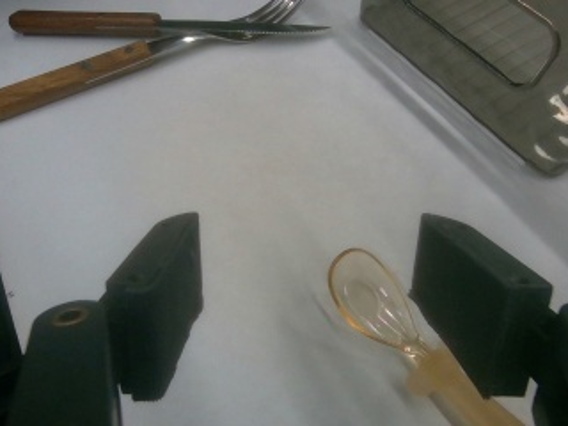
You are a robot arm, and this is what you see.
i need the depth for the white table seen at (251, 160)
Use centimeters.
Maybe 19.9 centimeters.
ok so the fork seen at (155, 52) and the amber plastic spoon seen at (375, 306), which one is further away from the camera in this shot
The farther one is the fork.
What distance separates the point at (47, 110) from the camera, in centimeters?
Maybe 21.8 centimeters.
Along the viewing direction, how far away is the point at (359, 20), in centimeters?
The point at (359, 20) sits about 24.5 centimeters away.
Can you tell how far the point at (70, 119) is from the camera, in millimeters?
The camera is 214 millimeters from the point at (70, 119).
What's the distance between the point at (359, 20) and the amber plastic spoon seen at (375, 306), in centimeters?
Somewhere around 18.1 centimeters.
